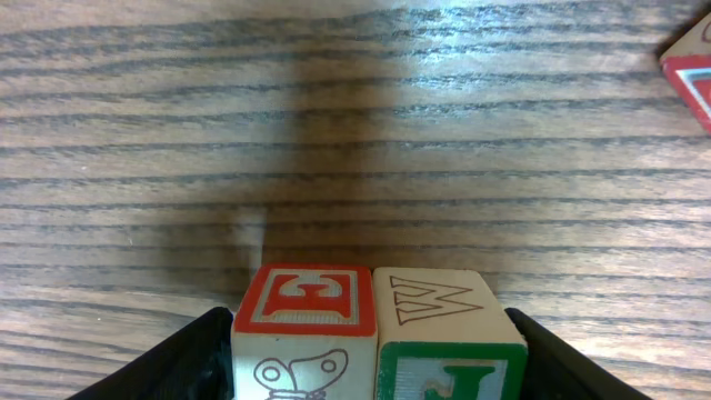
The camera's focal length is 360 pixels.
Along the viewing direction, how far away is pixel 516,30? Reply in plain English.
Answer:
Somewhere near 3.2 inches.
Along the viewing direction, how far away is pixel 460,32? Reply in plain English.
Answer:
Somewhere near 3.2 inches.
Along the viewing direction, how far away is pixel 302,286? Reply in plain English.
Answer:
Somewhere near 3.4 inches.
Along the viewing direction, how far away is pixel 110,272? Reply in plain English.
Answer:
Somewhere near 3.9 inches.
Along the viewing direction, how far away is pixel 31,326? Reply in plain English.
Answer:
Somewhere near 4.1 inches.
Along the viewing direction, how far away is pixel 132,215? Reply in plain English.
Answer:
Somewhere near 3.7 inches.
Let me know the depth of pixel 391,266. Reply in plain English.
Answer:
3.9 inches.
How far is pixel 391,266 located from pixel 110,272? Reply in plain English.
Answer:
Straight line: 3.1 inches.
